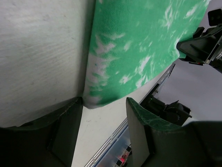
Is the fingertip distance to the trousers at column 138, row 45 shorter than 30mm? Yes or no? No
